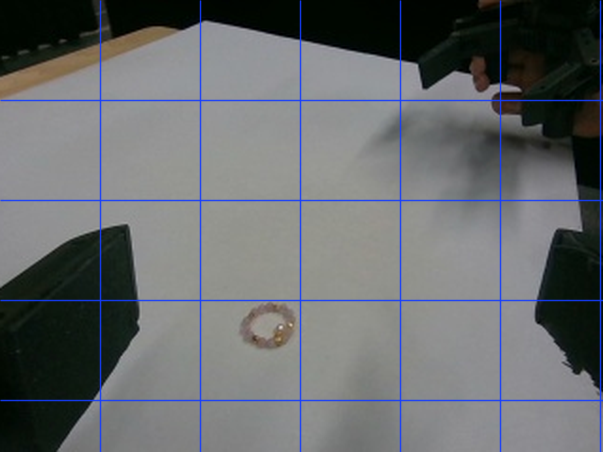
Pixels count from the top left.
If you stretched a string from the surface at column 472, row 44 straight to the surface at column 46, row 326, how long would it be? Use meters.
0.344 metres
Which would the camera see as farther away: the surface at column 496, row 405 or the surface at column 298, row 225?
the surface at column 298, row 225
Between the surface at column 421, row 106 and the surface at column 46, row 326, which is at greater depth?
the surface at column 421, row 106
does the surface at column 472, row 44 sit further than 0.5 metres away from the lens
no
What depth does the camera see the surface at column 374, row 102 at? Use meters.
0.423 metres
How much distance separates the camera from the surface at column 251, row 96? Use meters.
0.417 metres
